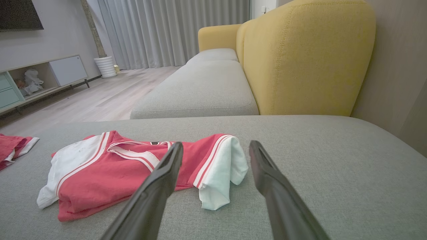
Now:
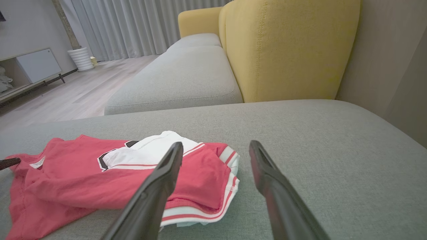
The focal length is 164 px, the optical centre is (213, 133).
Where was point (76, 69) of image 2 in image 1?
[100, 75]
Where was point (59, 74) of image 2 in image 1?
[85, 79]
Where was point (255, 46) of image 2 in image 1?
[274, 64]
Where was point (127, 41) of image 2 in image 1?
[148, 53]
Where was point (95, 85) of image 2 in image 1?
[117, 92]
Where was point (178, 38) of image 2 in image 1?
[197, 51]
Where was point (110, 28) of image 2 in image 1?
[134, 40]
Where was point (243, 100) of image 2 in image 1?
[259, 113]
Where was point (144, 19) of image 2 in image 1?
[166, 33]
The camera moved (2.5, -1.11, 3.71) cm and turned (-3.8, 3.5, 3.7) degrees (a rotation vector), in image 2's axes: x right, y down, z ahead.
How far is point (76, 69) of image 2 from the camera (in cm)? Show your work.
In image 1: (100, 75)
Lens distortion: small
Corrected for the turn = (100, 75) rotated by (3.8, -3.5, -3.7) degrees = (77, 68)
Parallax in x = 77 − 76 = 1 px, too small to triangulate
Depth ≈ 301.9 cm
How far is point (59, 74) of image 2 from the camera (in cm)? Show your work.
In image 1: (85, 79)
Lens distortion: too large to triangulate
Depth ≈ 232.9 cm
